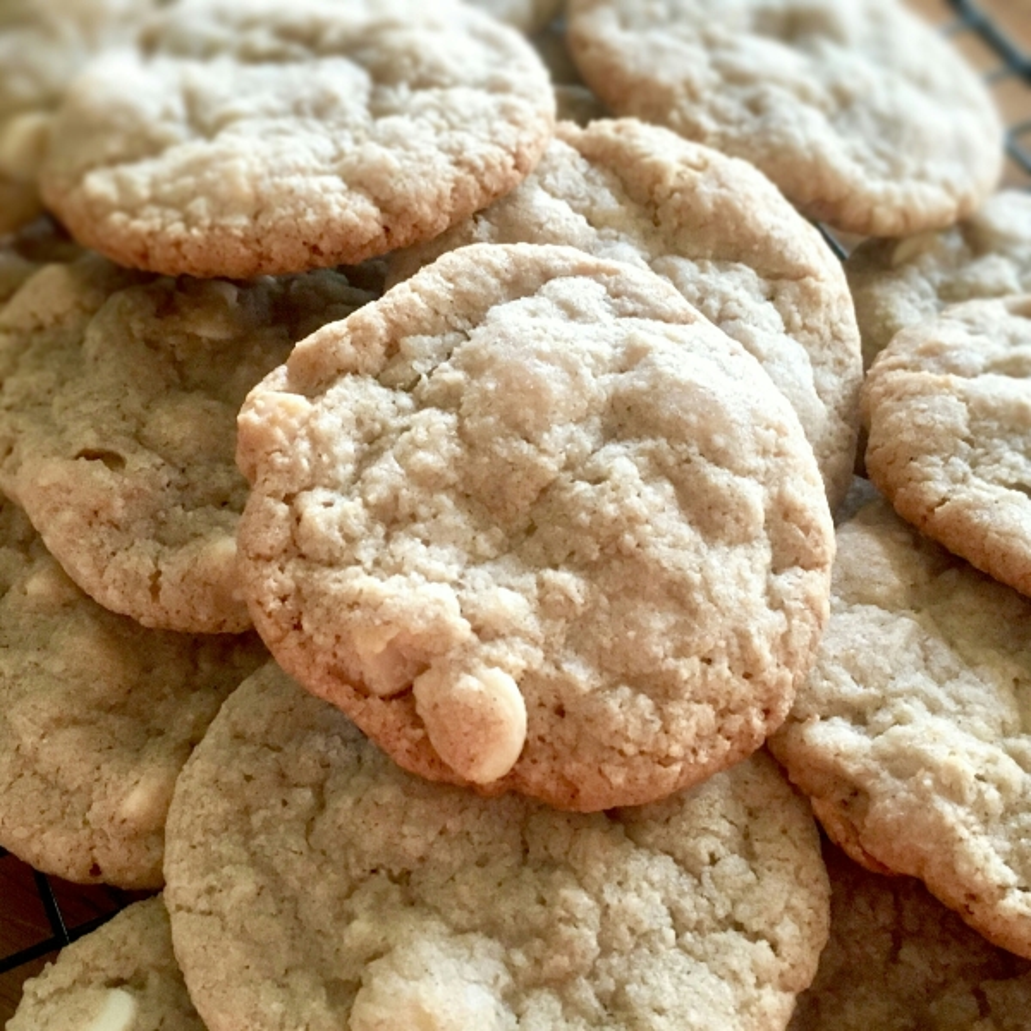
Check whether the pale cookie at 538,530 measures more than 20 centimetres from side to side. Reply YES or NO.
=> NO.
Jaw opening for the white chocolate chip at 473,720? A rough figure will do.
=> 1 centimetre.
